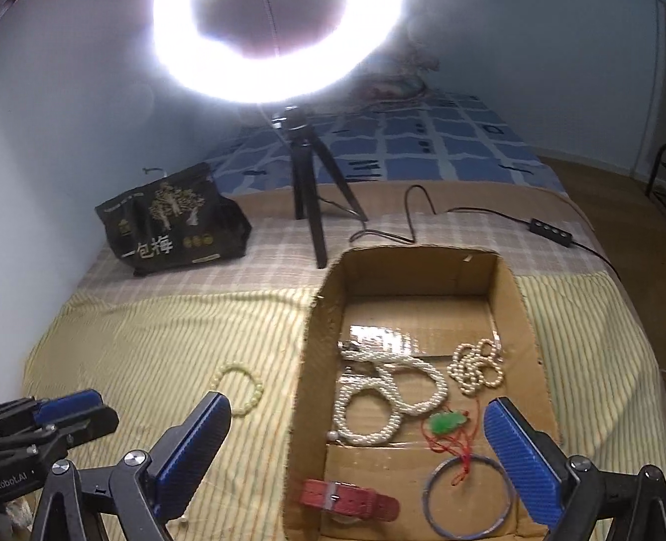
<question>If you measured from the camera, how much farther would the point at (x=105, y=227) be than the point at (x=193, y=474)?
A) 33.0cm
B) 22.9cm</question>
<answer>A</answer>
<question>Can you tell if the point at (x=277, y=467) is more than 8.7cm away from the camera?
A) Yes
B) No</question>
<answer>A</answer>
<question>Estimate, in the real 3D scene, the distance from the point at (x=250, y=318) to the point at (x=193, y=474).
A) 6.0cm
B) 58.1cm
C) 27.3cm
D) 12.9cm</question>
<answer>C</answer>
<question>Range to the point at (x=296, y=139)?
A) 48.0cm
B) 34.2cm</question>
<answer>B</answer>
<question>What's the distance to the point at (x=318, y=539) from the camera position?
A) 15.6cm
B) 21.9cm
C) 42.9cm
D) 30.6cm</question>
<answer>A</answer>
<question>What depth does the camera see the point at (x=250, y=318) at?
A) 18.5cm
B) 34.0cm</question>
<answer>B</answer>
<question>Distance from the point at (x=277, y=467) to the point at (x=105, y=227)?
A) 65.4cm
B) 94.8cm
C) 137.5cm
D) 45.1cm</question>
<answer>D</answer>
